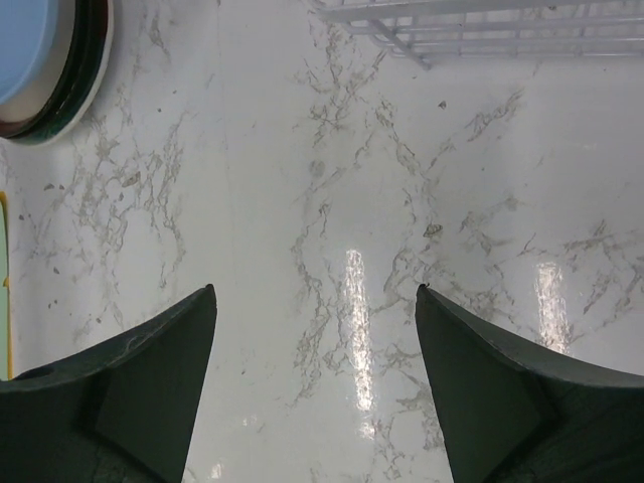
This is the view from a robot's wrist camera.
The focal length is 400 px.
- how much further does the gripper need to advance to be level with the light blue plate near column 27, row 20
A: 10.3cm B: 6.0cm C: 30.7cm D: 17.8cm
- C
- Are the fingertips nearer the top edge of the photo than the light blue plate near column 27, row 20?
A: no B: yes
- A
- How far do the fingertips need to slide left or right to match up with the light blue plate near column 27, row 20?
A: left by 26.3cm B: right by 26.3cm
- A
